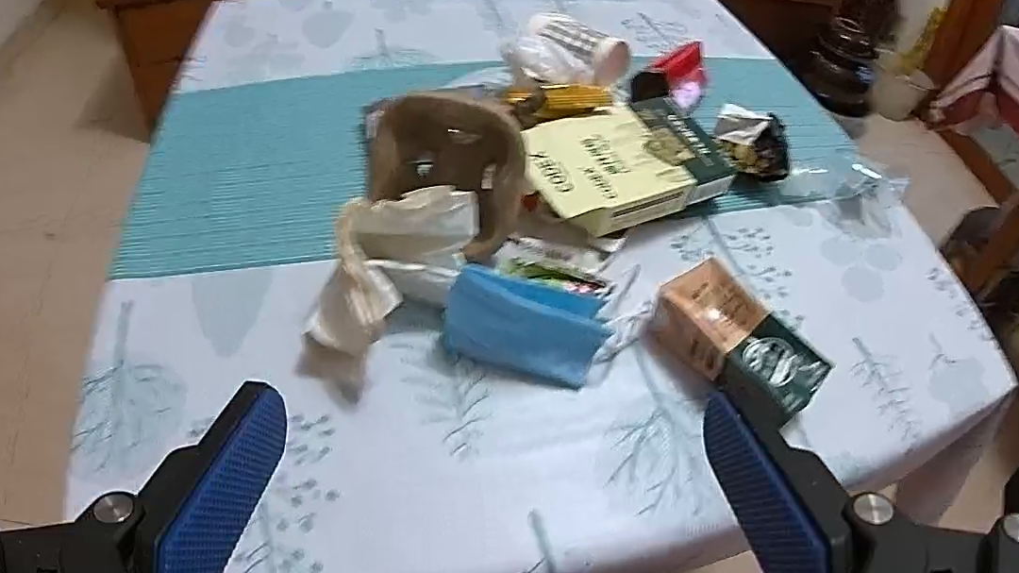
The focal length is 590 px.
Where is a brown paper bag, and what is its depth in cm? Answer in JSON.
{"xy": [445, 156], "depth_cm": 39.0}
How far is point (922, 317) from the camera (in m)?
0.352
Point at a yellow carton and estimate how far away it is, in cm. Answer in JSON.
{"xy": [606, 179], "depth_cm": 38.0}
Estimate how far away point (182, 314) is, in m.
0.334
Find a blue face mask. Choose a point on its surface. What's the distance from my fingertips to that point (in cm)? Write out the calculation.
Where the fingertips would meet: pixel (497, 376), depth ~ 13.1 cm
Blue face mask: pixel (524, 332), depth ~ 31.3 cm
Ahead = object depth - fingertip depth = 31.3 - 13.1 = 18.2 cm
Right of the fingertips ~ 1.4 cm
Down from the fingertips ~ 2.4 cm
Straight-line distance = sqrt(ahead**2 + right**2 + down**2) = sqrt(18.2**2 + 1.4**2 + 2.4**2) = 18.4 cm
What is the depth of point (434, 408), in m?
0.304
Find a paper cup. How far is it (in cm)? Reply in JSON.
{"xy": [578, 42], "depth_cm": 51.4}
